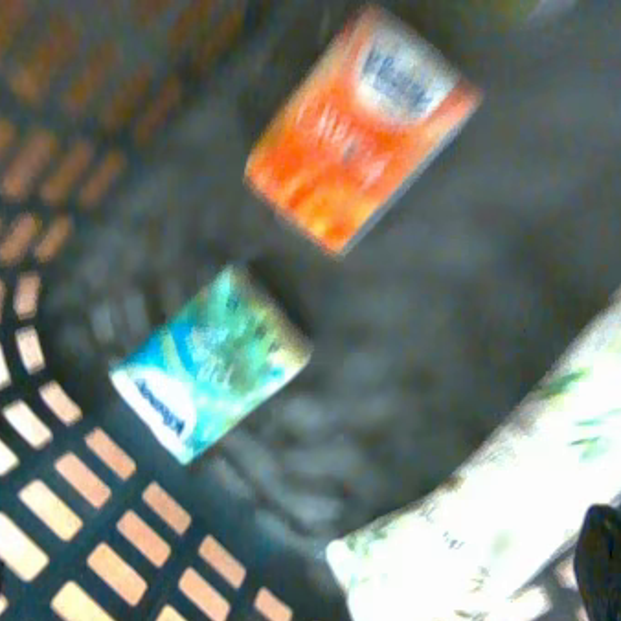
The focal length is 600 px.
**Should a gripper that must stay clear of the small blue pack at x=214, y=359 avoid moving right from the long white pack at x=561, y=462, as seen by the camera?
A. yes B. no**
B. no

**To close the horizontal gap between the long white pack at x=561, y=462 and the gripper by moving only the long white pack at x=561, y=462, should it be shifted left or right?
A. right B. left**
B. left

